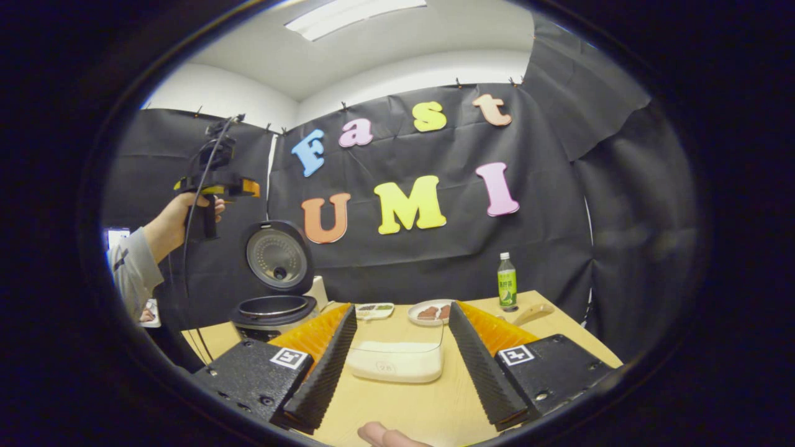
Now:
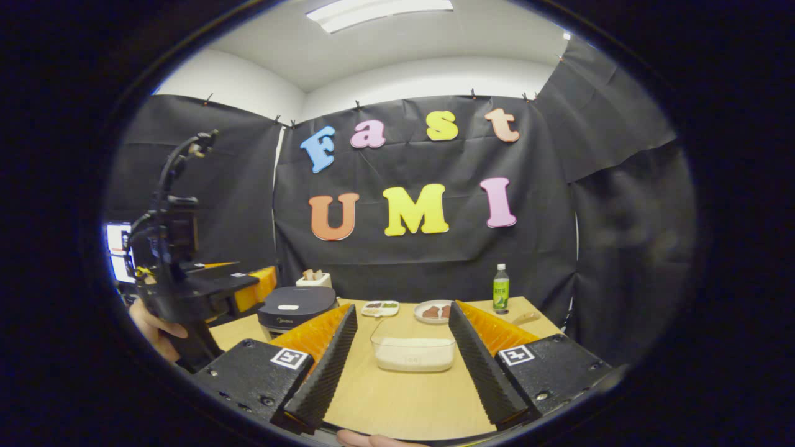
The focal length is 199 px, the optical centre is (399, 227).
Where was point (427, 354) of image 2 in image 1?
[405, 363]
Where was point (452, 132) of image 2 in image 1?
[440, 122]
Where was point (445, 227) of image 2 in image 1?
[441, 220]
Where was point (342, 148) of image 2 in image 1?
[331, 149]
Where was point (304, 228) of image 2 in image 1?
[298, 232]
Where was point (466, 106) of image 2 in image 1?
[453, 95]
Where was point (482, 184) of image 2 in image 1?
[477, 171]
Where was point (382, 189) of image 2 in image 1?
[373, 186]
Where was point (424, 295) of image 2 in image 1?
[425, 295]
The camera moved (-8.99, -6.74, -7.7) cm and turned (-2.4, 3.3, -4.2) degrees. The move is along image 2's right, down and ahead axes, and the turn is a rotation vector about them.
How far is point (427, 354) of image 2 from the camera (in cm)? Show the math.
In image 1: (405, 363)
Lens distortion: too large to triangulate
Estimated depth ≈ 37.3 cm
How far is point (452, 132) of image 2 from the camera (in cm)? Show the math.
In image 1: (440, 122)
Lens distortion: too large to triangulate
Estimated depth ≈ 110.4 cm
